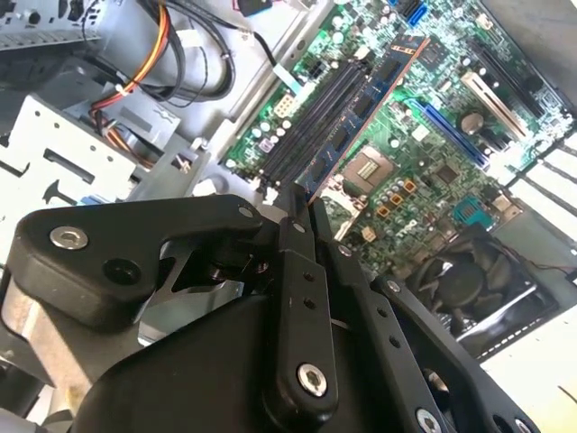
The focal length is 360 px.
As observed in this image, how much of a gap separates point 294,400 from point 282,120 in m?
0.296

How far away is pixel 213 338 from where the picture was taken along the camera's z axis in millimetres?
70

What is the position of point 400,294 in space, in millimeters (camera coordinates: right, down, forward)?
(36, 25, 112)

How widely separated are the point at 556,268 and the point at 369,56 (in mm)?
226

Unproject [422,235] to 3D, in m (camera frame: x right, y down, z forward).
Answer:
(0.151, 0.022, 0.399)

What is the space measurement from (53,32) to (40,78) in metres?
0.038

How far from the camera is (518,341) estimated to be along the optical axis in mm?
258

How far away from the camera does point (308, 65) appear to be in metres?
0.309

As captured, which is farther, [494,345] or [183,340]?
[494,345]

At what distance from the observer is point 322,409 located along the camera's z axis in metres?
0.058

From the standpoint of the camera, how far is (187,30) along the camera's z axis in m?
0.302

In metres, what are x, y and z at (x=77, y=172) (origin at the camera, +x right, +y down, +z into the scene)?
(-0.120, -0.025, 0.202)

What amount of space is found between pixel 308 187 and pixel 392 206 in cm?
24.7

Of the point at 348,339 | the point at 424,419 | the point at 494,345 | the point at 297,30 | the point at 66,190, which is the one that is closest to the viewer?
the point at 424,419

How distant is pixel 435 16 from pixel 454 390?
303 mm

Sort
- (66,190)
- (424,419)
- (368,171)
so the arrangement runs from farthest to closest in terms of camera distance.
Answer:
(368,171) > (66,190) > (424,419)

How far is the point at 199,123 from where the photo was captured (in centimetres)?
34.8

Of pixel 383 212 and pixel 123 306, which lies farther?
pixel 383 212

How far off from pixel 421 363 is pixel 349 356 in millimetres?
30

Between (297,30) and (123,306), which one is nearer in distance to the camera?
(123,306)

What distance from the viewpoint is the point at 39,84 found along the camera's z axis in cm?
23.5

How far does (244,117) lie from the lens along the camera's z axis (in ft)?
1.118

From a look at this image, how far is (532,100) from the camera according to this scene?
32.2 centimetres
